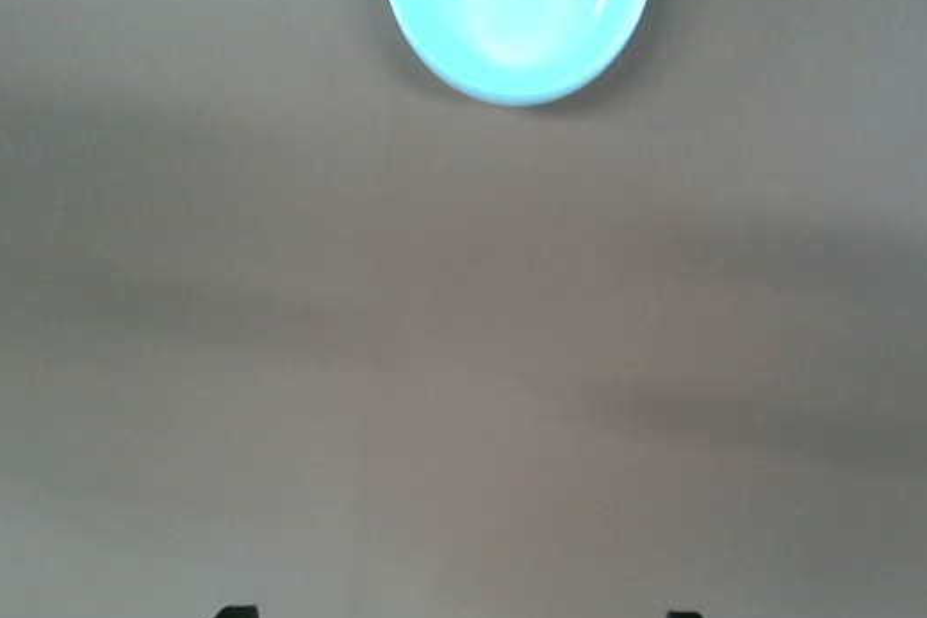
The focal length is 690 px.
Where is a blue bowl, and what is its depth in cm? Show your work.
Position in the image: (519, 18)
Opposite edges: (398, 25), (637, 25)
Span in the image = 637 - 398 = 239 px
Physical span ≈ 11.1 cm
Depth = focal length * physical span / span in the image = 690 * 11.1 / 239 = 32.0 cm
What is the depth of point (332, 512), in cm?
48.9
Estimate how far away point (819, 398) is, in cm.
42.4
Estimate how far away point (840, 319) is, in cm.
40.2
